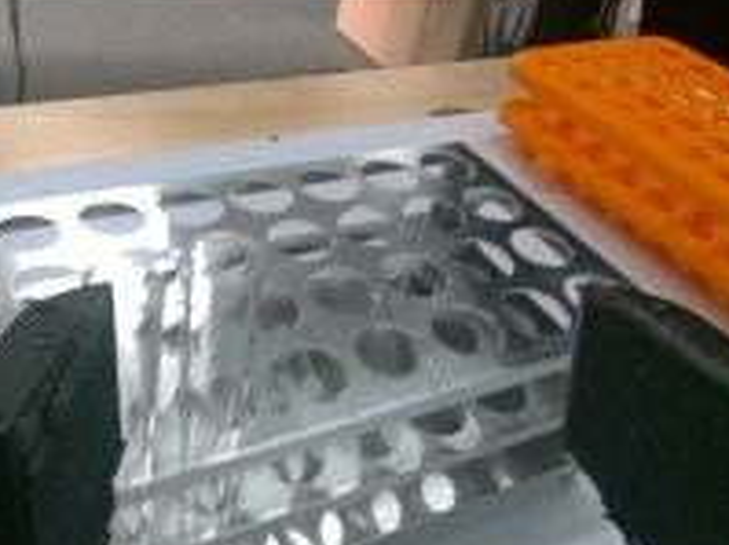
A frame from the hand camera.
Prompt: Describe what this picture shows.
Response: Two dark gripper fingers are positioned around a shiny metal rack full of round holes, with an orange rack off to the right.

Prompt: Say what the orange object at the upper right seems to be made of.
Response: Plastic

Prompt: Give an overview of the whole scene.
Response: A shiny silver rack with rows of round holes sits on a pale sheet on top of a light wooden surface, with a dark gripper finger on each side of the view. Something transparent and tube-like appears at the left, in front of the rack. An orange rack with holes is at the upper right, and the background is blurry.

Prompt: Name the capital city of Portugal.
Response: Lisbon

Prompt: Find the distance between the spot at (503, 206) and the camera. Roughly is fine.
Response: around 266 millimeters

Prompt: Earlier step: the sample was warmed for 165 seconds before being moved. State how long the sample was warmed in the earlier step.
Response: 165 seconds

